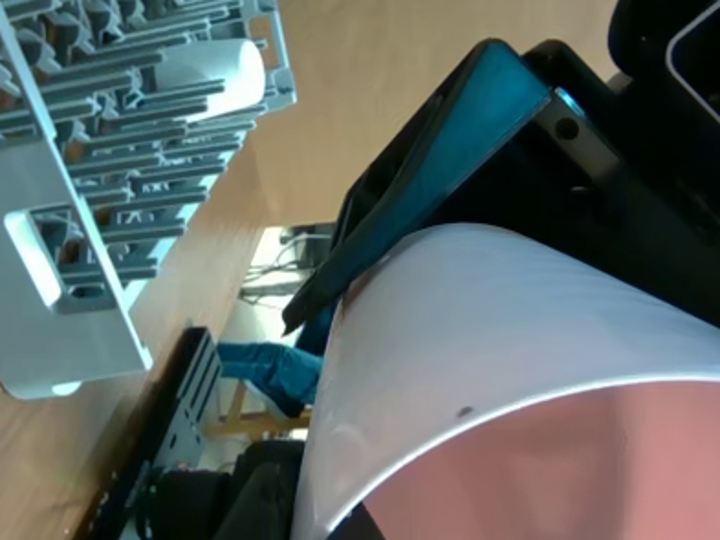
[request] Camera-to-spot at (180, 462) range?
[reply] 50.9 centimetres
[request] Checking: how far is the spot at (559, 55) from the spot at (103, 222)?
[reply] 38.7 centimetres
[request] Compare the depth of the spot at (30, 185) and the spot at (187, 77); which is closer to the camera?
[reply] The spot at (30, 185)
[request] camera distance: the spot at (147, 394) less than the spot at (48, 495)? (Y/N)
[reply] N
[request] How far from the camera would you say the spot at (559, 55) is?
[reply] 15.4 centimetres
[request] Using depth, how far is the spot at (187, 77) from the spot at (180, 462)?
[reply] 34.1 centimetres
